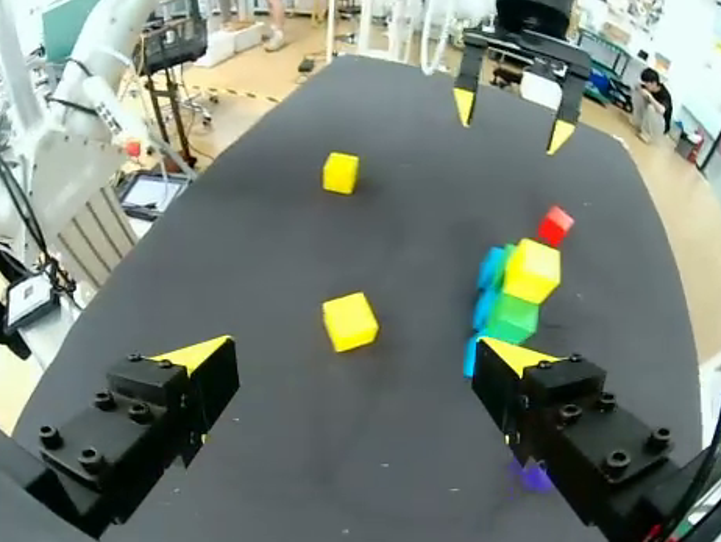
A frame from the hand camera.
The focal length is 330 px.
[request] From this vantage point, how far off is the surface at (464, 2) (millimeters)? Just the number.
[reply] 2697
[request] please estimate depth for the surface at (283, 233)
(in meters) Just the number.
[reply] 0.313
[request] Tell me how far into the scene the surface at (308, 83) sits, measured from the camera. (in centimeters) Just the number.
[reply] 51.1
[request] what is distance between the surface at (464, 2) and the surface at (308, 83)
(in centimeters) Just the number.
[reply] 370.4
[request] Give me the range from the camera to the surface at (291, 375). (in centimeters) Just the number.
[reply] 23.7
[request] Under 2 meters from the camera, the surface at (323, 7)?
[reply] no
